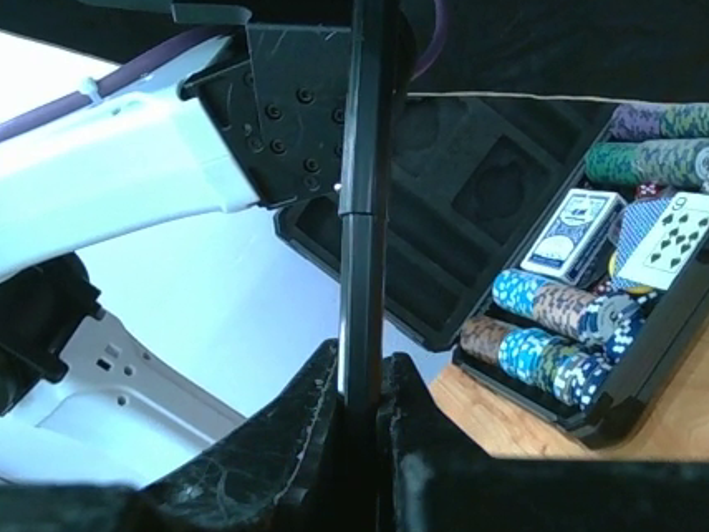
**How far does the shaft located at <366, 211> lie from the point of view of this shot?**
The depth is 10.9 cm.

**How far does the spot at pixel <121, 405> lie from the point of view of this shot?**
The depth is 41.1 cm.

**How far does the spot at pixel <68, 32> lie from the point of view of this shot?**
The depth is 26.9 cm.

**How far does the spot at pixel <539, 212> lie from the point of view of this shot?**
The depth is 68.1 cm.

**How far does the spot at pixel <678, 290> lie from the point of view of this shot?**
The depth is 48.6 cm.

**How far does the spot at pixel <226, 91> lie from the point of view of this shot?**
The depth is 25.3 cm.

